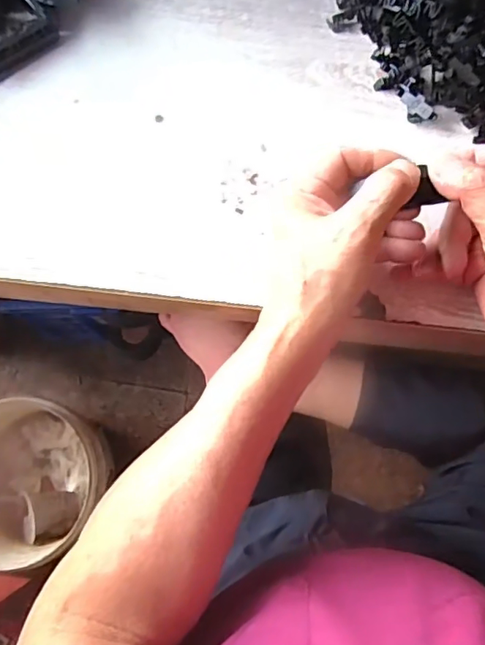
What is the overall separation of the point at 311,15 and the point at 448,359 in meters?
0.344

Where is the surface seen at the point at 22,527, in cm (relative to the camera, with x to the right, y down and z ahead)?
(-39.9, 37.1, 95.4)

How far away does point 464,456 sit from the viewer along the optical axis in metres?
0.522

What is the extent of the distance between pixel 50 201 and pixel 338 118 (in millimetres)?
226

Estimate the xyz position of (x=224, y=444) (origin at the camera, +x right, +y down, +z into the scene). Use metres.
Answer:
(-0.011, 0.071, 0.304)

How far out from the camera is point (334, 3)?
0.419m

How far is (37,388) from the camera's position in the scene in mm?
1113

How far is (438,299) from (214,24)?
0.276m

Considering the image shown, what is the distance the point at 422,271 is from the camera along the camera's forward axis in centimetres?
35.1

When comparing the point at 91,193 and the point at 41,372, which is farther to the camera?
the point at 41,372

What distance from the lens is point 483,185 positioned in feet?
0.945

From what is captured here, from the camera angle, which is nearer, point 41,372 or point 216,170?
point 216,170

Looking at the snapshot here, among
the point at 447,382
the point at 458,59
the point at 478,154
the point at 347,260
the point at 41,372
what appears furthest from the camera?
the point at 41,372

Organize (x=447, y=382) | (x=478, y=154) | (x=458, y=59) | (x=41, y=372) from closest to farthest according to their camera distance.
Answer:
(x=478, y=154), (x=458, y=59), (x=447, y=382), (x=41, y=372)

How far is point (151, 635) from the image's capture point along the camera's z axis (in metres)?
0.311

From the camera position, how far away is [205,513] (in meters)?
0.308

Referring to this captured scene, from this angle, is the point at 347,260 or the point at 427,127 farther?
the point at 427,127

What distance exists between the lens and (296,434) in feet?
1.871

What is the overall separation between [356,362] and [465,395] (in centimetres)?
11.1

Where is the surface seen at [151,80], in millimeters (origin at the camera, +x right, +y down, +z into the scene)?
(-70, -186, 402)

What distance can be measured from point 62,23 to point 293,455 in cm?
45.5

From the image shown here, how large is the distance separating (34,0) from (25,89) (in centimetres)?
6.3

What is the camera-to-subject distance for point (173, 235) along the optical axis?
0.385 m
